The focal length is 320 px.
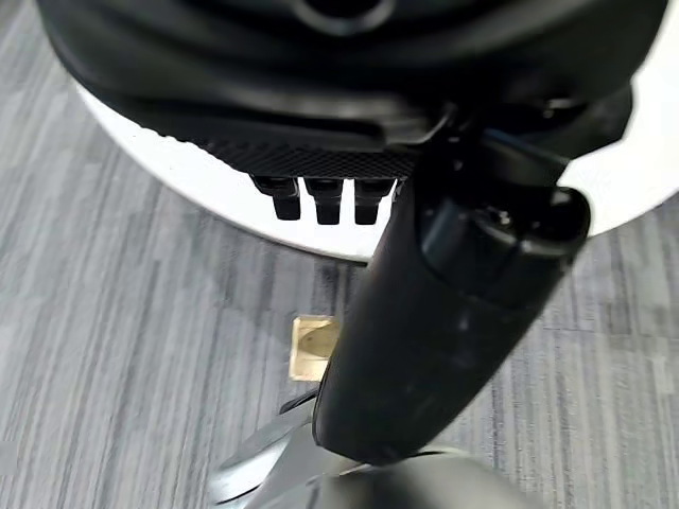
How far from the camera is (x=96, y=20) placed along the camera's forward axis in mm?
41

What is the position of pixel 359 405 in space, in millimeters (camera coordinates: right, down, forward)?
(1, 32, 74)

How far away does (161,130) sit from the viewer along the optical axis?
0.175 feet

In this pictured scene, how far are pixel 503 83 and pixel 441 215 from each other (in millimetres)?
19

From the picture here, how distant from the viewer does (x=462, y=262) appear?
0.045m

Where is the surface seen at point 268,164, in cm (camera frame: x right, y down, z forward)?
(-2.1, -2.4, 7.7)

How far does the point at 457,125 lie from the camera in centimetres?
4.9

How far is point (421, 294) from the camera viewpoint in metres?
0.052

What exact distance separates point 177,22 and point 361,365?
64 millimetres

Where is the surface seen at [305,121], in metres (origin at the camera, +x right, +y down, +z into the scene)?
(-0.008, -0.023, 0.050)

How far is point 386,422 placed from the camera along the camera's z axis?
0.074m

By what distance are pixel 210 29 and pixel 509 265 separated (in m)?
0.050

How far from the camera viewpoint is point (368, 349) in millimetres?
65

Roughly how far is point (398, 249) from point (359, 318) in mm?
21

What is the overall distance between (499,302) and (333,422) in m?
0.056

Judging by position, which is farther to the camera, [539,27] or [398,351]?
[398,351]

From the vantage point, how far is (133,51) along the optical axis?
0.141 feet

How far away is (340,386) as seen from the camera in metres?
0.077

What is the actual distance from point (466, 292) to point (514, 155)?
0.069 feet
